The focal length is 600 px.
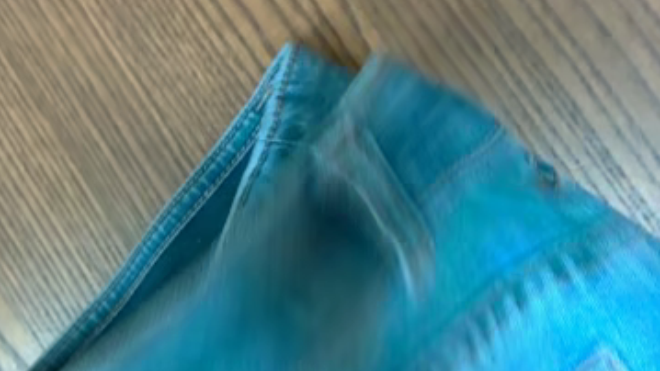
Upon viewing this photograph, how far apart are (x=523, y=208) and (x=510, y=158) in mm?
16

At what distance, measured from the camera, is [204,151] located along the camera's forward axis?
203 mm

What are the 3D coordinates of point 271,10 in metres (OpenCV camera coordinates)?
(-0.020, -0.058, 0.201)

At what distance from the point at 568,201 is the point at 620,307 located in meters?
0.04

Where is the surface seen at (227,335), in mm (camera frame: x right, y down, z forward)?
(-36, 53, 204)

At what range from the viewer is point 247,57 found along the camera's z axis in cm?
20.2

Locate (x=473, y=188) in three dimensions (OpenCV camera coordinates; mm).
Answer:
(45, 1, 199)

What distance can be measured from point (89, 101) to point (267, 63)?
6.5cm

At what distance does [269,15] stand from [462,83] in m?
0.07

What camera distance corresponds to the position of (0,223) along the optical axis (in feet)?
0.68

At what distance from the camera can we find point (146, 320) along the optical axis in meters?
0.21

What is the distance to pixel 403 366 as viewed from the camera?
20.1 cm

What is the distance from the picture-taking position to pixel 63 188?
206 mm

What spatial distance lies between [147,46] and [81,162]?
47 millimetres

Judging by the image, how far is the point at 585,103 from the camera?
19.6cm

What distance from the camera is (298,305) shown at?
20.3 cm

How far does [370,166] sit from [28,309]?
136 mm

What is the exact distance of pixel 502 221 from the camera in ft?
0.65
